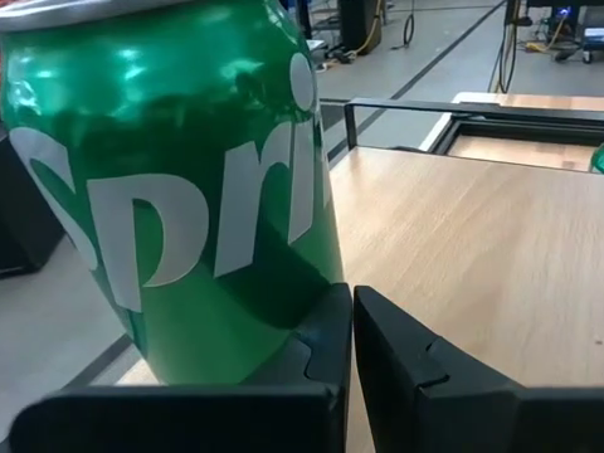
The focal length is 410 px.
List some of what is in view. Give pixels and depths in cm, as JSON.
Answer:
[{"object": "can", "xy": [171, 189], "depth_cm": 7.7}]

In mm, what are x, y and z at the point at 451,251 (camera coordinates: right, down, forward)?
(68, 11, 184)

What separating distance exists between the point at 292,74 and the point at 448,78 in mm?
3489

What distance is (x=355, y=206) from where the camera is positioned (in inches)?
8.89

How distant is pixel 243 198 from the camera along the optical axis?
3.23 inches

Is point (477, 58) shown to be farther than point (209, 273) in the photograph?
Yes

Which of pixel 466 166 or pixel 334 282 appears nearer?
pixel 334 282

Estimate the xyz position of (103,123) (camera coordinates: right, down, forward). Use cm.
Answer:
(-3.4, -1.8, 7.2)

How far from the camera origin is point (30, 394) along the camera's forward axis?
1.374 metres

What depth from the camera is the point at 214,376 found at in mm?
102

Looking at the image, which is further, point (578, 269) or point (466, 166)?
point (466, 166)

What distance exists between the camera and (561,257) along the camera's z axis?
0.557 ft

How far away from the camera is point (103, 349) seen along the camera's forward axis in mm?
1487

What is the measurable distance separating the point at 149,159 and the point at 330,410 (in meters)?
0.057

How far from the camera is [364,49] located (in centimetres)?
408.9

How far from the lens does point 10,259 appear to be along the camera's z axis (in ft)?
6.071

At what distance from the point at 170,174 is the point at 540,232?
0.569ft

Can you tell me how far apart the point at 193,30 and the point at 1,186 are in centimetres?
212.0
